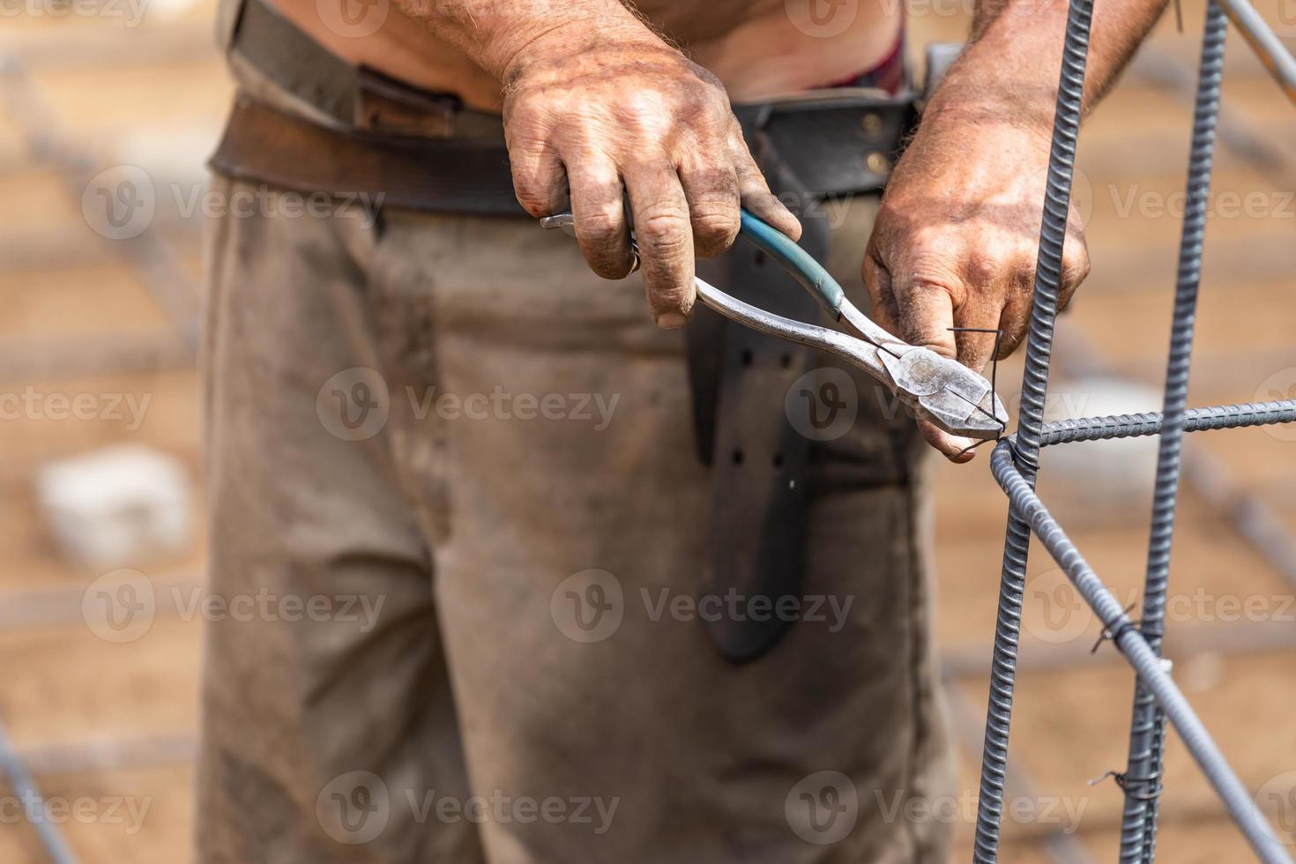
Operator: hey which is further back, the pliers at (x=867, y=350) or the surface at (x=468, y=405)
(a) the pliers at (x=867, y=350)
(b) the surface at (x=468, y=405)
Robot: b
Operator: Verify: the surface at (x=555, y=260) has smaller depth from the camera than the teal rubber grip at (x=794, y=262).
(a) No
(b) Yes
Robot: a
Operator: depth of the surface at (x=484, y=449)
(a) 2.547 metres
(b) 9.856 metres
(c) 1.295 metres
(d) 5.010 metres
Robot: c
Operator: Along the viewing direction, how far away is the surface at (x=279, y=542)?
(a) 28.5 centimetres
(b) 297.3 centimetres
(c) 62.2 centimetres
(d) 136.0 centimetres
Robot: d
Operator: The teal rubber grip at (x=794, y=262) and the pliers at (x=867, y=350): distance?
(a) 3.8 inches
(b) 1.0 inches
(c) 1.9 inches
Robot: c
